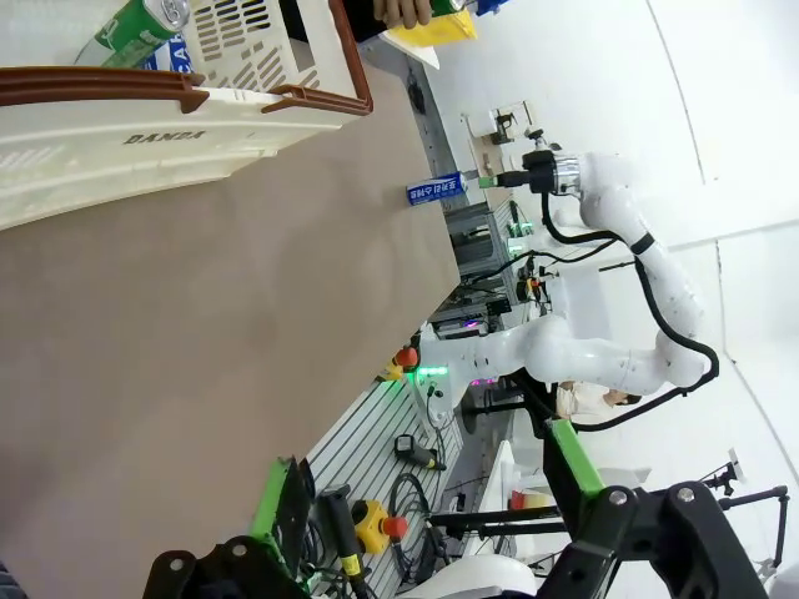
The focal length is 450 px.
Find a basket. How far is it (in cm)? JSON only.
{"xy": [90, 136], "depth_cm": 19.1}
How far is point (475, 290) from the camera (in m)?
3.294
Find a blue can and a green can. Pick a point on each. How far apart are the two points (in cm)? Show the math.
Blue can: pixel (440, 187), depth ~ 99.7 cm
Green can: pixel (142, 25), depth ~ 25.2 cm
Gap in the image plane ~ 28.8 cm
Depth gap = 99.7 - 25.2 = 74.5 cm
Distance = sqrt(gap in the image plane**2 + depth gap**2) = sqrt(28.8**2 + 74.5**2) = 79.9 cm
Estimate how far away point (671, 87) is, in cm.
330.2
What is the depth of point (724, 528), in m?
0.074
